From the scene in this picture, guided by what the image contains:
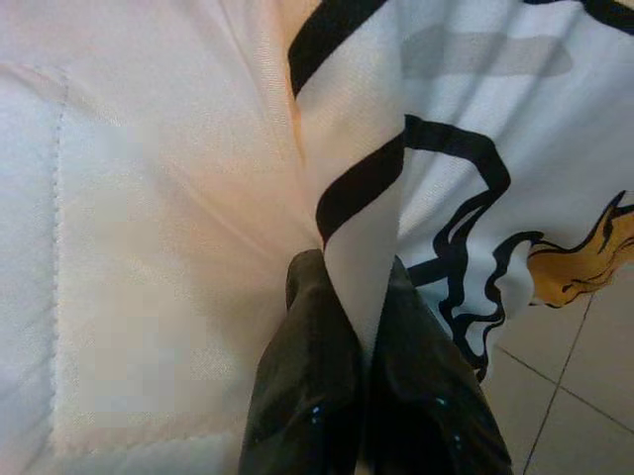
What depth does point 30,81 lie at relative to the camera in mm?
96

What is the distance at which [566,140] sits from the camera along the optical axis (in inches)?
4.09

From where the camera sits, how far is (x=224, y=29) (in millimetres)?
93

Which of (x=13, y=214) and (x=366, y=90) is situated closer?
(x=366, y=90)

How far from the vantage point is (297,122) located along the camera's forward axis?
6.7 centimetres

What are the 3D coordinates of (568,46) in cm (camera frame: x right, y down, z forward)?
(5.7, -4.4, 9.2)

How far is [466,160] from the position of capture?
0.313 ft

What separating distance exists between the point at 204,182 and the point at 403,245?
51 mm

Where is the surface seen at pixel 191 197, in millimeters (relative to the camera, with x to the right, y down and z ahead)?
(-31, -10, 99)

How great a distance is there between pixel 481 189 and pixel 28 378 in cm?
11.1

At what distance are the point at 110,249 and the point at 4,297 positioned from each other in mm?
23

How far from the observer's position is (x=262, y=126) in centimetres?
9.1

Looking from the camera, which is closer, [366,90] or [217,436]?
[366,90]

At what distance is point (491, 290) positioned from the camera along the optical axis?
0.385 ft

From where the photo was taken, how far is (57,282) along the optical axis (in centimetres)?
8.9

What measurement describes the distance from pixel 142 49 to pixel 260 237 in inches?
2.19

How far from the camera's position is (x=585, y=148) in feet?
0.354

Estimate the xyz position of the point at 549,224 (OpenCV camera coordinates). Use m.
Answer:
(0.071, -0.005, 0.125)

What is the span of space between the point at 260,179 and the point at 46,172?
0.164ft

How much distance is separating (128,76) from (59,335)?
6.3cm
